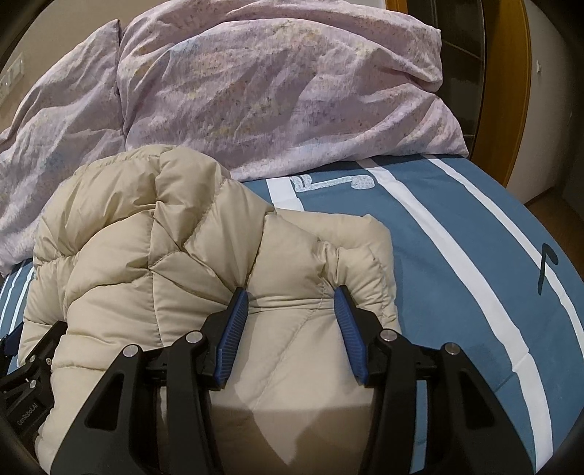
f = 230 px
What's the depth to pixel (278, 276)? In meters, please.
0.115 meters
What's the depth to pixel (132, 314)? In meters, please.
0.082 meters
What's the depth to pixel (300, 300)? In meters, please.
0.116 meters
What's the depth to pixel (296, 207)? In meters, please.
0.235 meters
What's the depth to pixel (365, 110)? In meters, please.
0.242 meters
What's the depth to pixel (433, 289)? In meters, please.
0.147 meters
